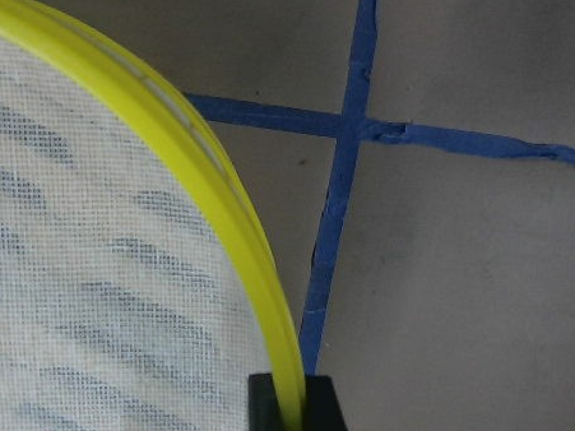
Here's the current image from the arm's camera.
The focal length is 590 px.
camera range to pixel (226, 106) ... 24.0 cm
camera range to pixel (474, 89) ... 25.3 cm
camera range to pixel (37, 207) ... 15.4 cm
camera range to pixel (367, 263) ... 26.6 cm
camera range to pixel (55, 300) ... 16.2 cm
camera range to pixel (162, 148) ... 12.2 cm
